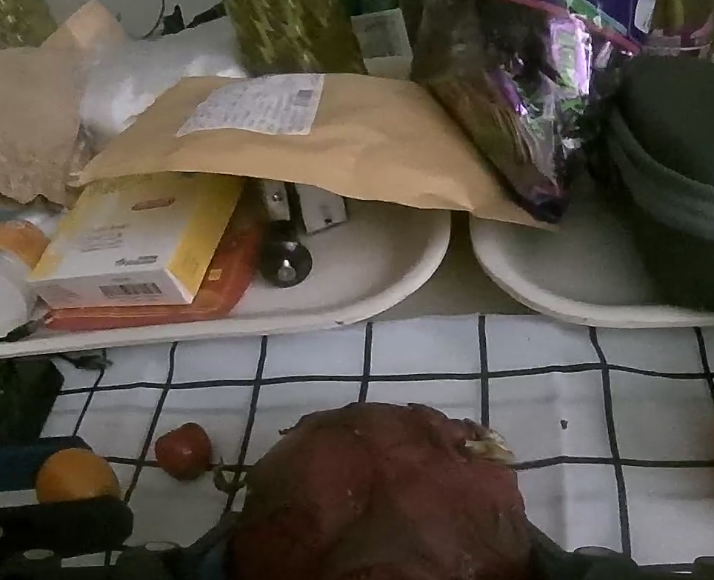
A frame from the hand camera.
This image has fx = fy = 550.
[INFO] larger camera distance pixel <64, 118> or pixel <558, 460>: pixel <64, 118>
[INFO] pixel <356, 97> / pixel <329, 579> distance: 8.8 in
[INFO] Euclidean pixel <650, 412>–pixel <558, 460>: 1.6 in
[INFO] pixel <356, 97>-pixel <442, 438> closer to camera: pixel <442, 438>
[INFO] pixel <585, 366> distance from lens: 7.7 in
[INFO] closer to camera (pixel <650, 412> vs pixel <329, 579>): pixel <329, 579>
